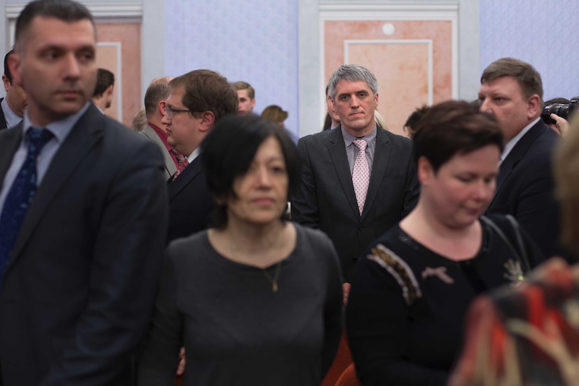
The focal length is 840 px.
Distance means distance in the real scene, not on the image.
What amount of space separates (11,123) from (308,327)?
2.51 m

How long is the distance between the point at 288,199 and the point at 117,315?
1.80 ft

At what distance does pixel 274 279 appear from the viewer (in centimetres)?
215

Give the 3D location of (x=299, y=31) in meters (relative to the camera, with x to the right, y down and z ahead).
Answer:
(0.10, -1.55, 8.05)

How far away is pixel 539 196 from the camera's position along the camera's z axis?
9.51ft

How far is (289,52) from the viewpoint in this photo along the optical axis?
8.08 m

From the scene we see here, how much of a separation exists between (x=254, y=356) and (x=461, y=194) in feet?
2.13

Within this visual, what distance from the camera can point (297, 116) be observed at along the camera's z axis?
8008mm

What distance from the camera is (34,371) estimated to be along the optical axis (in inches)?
83.0

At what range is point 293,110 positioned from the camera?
8055 millimetres

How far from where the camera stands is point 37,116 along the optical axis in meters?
2.24

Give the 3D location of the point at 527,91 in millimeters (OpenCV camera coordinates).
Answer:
(951, -405, 3350)

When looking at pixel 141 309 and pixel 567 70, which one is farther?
pixel 567 70

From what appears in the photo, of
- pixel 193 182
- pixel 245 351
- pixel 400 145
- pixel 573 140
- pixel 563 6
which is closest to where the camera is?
pixel 573 140

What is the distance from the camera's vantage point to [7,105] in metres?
4.12

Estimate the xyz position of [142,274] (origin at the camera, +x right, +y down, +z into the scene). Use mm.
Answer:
(-369, 206, 2111)

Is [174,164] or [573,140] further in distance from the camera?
[174,164]

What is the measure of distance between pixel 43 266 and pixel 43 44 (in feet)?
1.84

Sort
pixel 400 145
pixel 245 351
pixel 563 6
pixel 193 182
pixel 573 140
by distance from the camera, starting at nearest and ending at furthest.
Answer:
pixel 573 140
pixel 245 351
pixel 193 182
pixel 400 145
pixel 563 6

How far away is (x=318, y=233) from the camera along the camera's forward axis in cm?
232

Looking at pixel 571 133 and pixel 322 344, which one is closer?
pixel 571 133

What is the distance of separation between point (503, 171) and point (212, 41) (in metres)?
5.31

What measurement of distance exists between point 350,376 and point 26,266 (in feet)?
3.45
